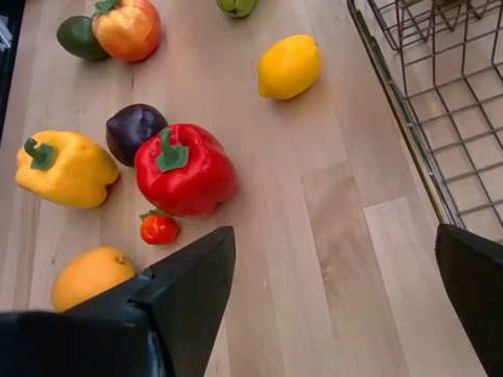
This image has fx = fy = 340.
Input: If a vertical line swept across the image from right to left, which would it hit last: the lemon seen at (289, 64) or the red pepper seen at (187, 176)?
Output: the red pepper
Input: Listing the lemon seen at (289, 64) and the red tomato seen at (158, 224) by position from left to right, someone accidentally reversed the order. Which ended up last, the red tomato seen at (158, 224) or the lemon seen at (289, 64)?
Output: the red tomato
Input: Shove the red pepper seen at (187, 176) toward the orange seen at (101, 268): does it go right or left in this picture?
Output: left
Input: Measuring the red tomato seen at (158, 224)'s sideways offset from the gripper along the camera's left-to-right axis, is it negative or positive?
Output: negative
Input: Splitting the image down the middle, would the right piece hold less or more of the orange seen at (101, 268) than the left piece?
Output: less
